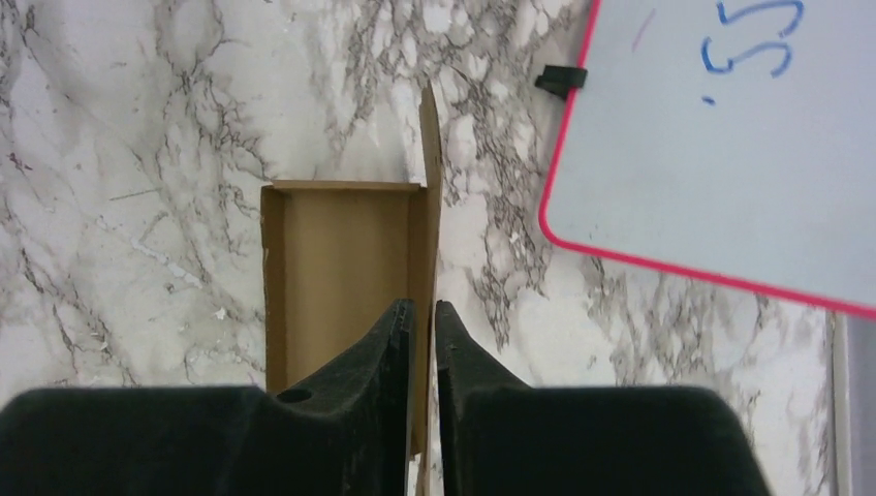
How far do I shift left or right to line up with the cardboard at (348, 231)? Left: 0.061 metres.
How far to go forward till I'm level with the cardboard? 0.137 metres.
